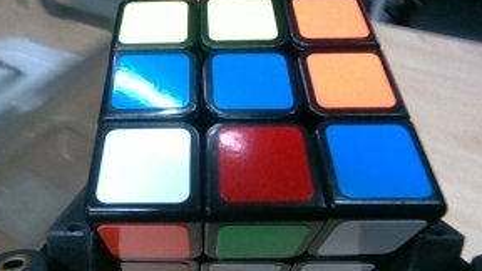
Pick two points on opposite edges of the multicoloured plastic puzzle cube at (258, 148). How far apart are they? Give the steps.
Physical size ≈ 6.1 cm
Endpoints: (96, 148), (422, 148)
Apparent size = 422 − 96 = 326 px
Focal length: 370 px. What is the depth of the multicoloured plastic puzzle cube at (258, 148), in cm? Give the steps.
Depth = focal length × physical size / apparent size = 370 × 6.1 / 326 = 6.9 cm
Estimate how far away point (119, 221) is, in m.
0.064
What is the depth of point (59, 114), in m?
0.373
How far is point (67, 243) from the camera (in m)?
0.069
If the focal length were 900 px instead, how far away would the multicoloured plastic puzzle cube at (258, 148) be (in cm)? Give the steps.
Depth = focal length × physical size / apparent size = 900 × 6.1 / 326 = 16.8 cm
